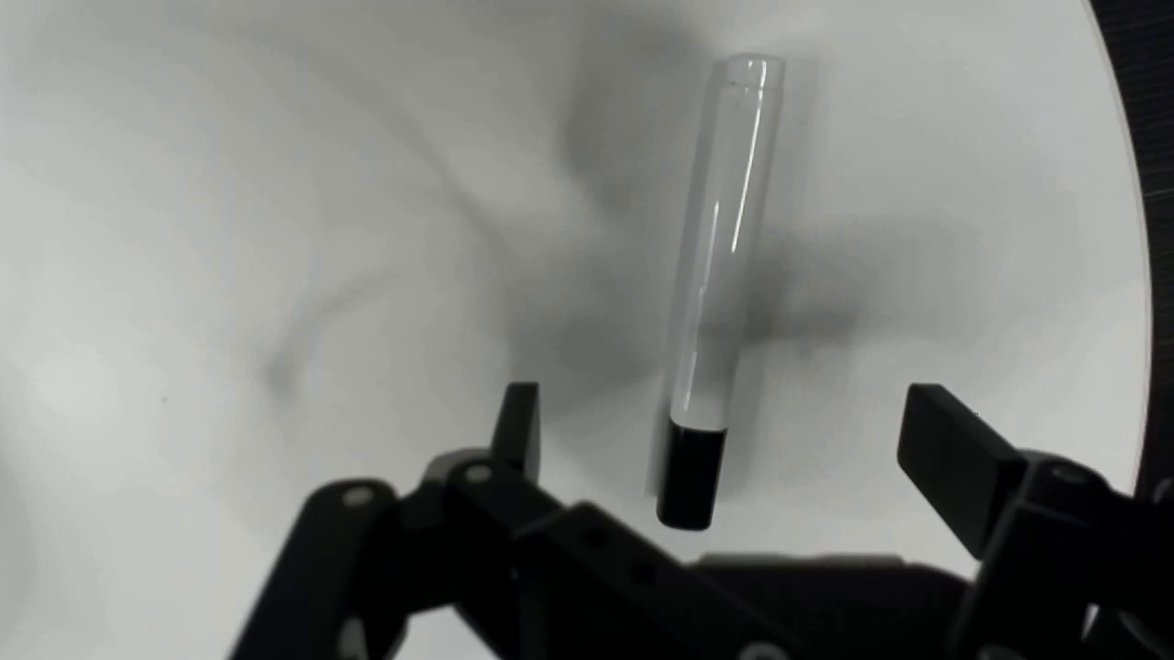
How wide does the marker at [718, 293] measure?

about 2.2 cm

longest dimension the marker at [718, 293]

about 14.7 cm

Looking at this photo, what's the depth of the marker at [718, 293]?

about 20.3 cm

